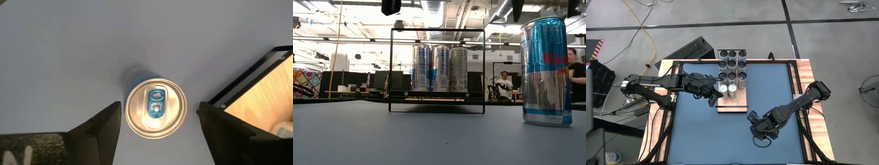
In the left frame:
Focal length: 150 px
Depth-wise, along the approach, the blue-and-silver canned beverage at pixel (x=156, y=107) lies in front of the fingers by 0.009 m.
